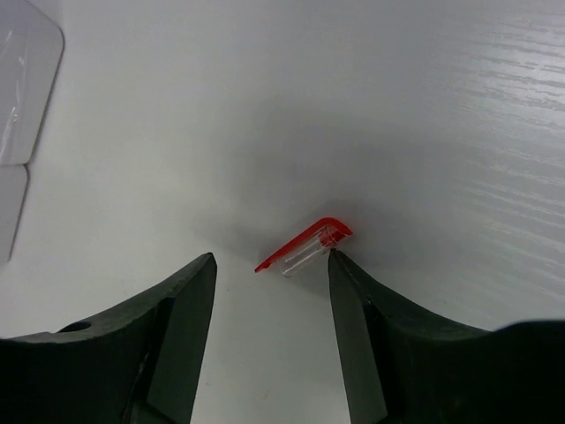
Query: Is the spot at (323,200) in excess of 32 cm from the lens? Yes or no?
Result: no
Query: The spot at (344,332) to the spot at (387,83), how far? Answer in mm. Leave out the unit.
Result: 90
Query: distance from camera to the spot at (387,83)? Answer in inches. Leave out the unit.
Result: 5.1
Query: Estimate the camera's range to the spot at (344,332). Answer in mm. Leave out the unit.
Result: 114
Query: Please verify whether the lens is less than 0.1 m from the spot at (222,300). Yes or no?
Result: no
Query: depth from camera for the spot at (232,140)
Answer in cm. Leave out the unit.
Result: 16.0
